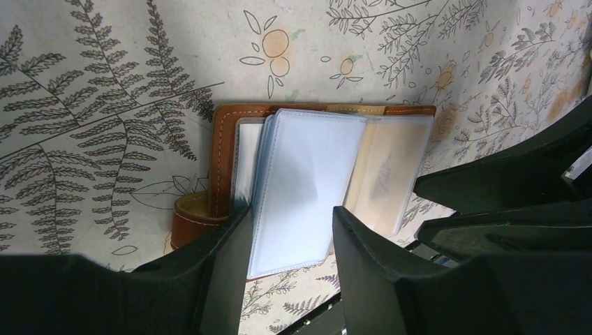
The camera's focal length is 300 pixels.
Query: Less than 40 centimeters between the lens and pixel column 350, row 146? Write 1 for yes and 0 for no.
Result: 1
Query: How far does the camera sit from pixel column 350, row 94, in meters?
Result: approx. 0.162 meters
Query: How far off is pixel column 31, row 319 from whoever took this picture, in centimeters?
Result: approx. 2.9 centimeters
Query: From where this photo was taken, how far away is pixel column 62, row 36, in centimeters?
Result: approx. 8.9 centimeters
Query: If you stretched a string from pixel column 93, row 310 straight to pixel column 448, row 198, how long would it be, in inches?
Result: approx. 8.7 inches
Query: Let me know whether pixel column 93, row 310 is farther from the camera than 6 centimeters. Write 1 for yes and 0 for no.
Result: 0
